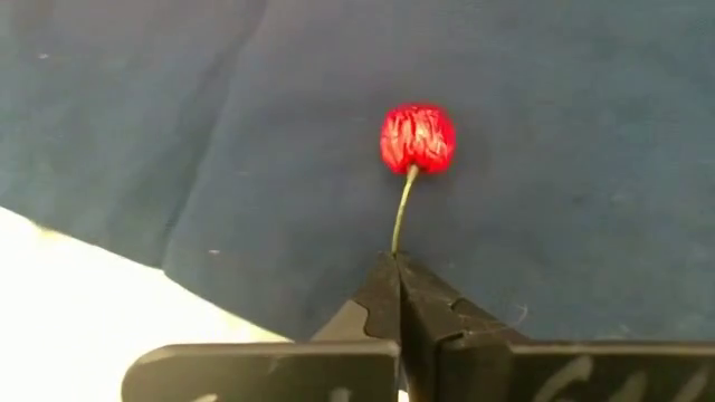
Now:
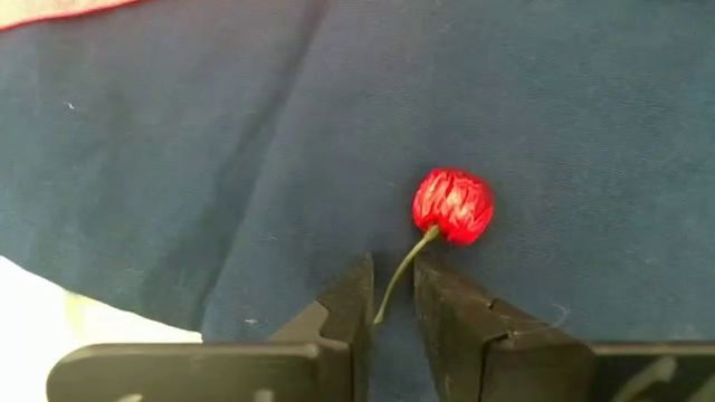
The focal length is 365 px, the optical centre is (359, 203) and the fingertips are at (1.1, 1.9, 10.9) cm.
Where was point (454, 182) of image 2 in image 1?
[415, 120]
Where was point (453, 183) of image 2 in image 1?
[414, 121]
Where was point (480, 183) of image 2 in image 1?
[438, 111]
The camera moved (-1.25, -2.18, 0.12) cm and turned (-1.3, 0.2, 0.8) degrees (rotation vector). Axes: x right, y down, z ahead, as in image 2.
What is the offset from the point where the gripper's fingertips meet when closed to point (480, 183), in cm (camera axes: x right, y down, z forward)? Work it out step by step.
Match in image 1: (438, 111)
Lens distortion: small
With the camera's turn undone = (438, 111) rotated by (1.3, -0.2, -0.8) degrees = (436, 101)
Parallax in y = 101 − 183 = -82 px
Pixels from centre = 101 − 203 = -102 px
Depth = (focal length × move down − pixels from centre × move ahead) / parallax = (365 × (-2.18) − (-102) × 0.12) / (-82) = (-795.7 − (-12.24)) / (-82) = -783.46 / (-82) = 9.6 cm
Right of the camera = (x − centre x) × depth / focal length = (480 − 359) × 9.6 / 365 = 3.2 cm
Down from the camera = (y − centre y) × depth / focal length = (183 − 203) × 9.6 / 365 = -0.5 cm
Offset = (right, down, depth) − fingertips = (3.2, -0.5, 9.6) − (1.1, 1.9, 10.9) = (2.1, -2.4, -1.3) cm
Between the fingers? no
